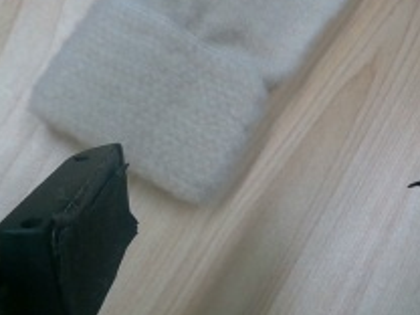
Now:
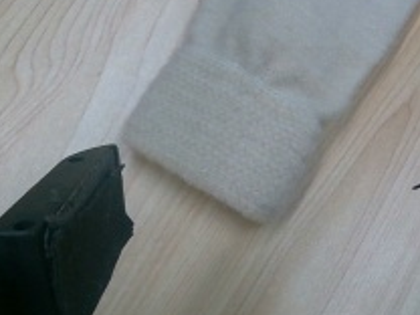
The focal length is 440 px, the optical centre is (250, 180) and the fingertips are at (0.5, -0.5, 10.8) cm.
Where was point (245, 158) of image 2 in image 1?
[175, 128]
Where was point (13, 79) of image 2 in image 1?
out of view
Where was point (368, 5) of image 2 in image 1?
out of view
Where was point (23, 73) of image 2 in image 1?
out of view
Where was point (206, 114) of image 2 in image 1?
[128, 76]
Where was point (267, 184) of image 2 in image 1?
[201, 158]
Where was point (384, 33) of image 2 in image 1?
out of view
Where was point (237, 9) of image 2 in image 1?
out of view
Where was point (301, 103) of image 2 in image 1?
[243, 63]
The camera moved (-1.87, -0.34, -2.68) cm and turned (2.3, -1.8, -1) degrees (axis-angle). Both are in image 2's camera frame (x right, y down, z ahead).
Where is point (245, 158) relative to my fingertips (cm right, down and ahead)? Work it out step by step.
Match in image 1: (175, 128)
Lens distortion: small
Without the rotation = (175, 128) rotated by (-2.3, 1.8, 1) degrees = (190, 145)
Disparity in x = 190 - 245 = -55 px
Pixels from centre = 190 - 250 = -60 px
Depth = (focal length × move right - pixels from centre × move ahead) / disparity = (440 × (-1.87) - (-60) × (-2.68)) / (-55) = (-822.8 - 160.8) / (-55) = -983.6 / (-55) = 17.9 cm
Right of the camera = (x - centre x) × depth / focal length = (245 - 250) × 17.9 / 440 = -0.2 cm
Down from the camera = (y - centre y) × depth / focal length = (158 - 180) × 17.9 / 440 = -0.9 cm
From the fingertips = (right, down, depth) - fingertips = (-0.2, -0.9, 17.9) - (0.5, -0.5, 10.8) = (-0.7, -0.4, 7.1) cm
If I closed now, would that point be between the fingertips? no
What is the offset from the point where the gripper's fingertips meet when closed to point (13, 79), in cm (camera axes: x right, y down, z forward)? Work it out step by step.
Match in image 1: out of view, so can't triangulate
Estimated depth ≈ 19.7 cm
Right of the camera = (x - centre x) × depth / focal length = (13 - 250) × 19.7 / 440 = -10.6 cm
Down from the camera = (y - centre y) × depth / focal length = (79 - 180) × 19.7 / 440 = -4.5 cm
From the fingertips = (right, down, depth) - fingertips = (-10.6, -4.5, 19.7) - (0.5, -0.5, 10.8) = (-11.1, -4.0, 8.9) cm
If I closed now, would that point be between the fingertips? no
